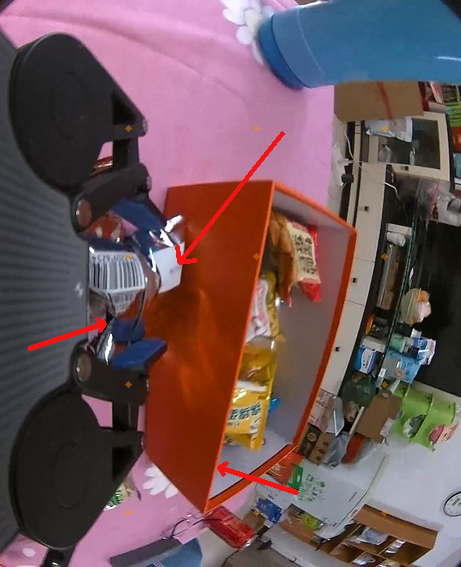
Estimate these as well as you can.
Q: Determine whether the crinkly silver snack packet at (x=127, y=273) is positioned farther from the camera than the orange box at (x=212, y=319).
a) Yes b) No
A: b
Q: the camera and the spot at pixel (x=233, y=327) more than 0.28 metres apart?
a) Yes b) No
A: b
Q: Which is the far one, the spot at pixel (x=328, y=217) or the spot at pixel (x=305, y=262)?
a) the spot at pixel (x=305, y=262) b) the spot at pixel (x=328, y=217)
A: a
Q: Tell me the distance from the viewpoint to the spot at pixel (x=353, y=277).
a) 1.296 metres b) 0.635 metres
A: a
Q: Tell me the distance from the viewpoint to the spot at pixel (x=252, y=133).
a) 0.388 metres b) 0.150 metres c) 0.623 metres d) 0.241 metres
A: d
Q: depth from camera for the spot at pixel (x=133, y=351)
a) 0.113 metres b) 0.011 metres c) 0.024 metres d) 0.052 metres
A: a
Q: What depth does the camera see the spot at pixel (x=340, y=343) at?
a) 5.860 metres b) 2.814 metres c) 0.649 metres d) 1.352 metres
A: d
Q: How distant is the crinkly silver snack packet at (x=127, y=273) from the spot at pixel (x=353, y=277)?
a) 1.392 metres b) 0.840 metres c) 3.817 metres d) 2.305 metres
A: a
